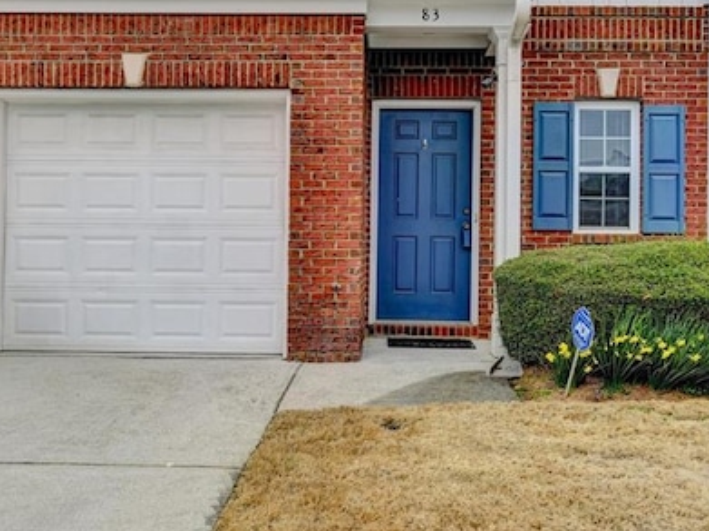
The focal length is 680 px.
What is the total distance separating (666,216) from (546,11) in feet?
7.66

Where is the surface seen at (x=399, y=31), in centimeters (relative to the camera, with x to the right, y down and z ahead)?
(41, -210, 605)

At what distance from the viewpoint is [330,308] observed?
5.76 meters

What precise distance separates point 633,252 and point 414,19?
2.74 meters

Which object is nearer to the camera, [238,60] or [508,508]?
[508,508]

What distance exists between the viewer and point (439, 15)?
5860 millimetres

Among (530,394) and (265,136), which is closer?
(530,394)

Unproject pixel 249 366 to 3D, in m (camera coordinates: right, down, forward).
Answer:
(-0.84, 0.82, 5.59)

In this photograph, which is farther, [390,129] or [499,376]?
[390,129]

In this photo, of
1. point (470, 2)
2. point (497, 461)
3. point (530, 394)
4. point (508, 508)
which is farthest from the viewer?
point (470, 2)

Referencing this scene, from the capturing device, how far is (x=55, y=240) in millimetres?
6176

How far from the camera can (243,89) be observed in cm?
584

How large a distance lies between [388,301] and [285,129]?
81.8 inches

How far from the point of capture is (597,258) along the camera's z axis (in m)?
4.93

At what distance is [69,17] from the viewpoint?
19.4ft

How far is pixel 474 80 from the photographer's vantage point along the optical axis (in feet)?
22.1

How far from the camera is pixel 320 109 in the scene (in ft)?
19.0

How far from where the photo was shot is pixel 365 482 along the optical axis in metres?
3.04

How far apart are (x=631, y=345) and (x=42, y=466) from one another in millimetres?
3527

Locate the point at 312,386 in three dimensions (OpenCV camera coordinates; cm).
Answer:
(-30, 88, 499)

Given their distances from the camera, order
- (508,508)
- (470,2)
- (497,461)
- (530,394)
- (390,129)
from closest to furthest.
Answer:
1. (508,508)
2. (497,461)
3. (530,394)
4. (470,2)
5. (390,129)

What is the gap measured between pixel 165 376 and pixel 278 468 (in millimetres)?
2251

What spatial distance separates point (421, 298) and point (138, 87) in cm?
331
